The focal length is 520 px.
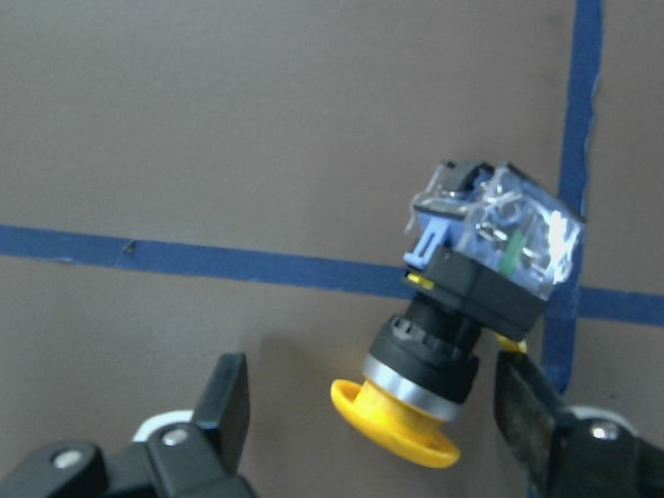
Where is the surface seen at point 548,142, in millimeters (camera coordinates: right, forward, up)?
(69, 166, 34)

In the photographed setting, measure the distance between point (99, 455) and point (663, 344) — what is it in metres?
0.161

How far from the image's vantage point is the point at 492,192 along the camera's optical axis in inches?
5.15

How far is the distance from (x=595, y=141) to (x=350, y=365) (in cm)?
10.6

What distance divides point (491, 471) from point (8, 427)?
0.152 meters

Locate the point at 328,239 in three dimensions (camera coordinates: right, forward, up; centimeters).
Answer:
(-0.1, 16.6, 0.3)

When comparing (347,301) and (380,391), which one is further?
(347,301)

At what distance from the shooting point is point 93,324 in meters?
0.166

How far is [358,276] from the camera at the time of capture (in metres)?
0.165

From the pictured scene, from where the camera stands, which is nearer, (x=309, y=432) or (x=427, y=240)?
(x=427, y=240)

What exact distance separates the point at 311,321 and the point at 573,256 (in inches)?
3.34

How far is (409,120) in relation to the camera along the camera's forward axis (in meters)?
0.168

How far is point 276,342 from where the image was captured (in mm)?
164

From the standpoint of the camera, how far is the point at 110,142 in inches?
6.68

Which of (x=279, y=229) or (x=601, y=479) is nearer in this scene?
(x=601, y=479)

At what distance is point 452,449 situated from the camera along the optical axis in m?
0.135

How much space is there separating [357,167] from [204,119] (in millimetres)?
52

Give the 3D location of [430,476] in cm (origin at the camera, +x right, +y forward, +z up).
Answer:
(3.1, 16.0, -7.0)

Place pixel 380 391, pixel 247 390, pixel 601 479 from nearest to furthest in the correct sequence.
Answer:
pixel 601 479, pixel 380 391, pixel 247 390

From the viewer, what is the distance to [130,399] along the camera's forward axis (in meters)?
0.164

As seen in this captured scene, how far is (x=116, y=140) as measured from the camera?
0.170 metres

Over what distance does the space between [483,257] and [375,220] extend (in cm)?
4.5

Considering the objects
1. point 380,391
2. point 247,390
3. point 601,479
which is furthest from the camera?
point 247,390
